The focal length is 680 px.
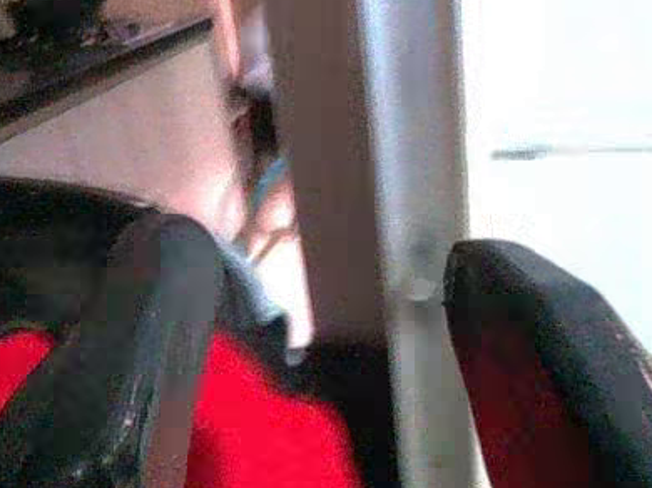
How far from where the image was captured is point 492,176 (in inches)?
13.51

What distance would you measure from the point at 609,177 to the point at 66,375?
31.8 centimetres

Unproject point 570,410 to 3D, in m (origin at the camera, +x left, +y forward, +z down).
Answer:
(-0.023, 0.067, 0.015)

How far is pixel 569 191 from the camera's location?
13.51 inches

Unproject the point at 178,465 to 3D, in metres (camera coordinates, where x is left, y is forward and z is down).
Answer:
(0.016, 0.074, 0.024)

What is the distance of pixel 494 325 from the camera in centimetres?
8.8

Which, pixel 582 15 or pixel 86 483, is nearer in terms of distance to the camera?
pixel 86 483

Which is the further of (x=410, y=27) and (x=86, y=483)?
(x=410, y=27)

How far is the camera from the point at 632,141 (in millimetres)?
325

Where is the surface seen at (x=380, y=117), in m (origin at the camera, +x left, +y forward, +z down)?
(-0.027, 0.335, -0.063)

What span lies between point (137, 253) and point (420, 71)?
25.8 centimetres

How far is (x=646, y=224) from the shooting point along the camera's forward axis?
34.5 cm

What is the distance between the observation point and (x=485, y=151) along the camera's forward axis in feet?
1.106

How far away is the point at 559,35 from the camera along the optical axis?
1.004 feet

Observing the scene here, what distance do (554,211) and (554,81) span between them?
6.8 cm

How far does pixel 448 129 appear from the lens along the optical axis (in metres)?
0.332

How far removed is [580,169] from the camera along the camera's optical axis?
0.336 meters
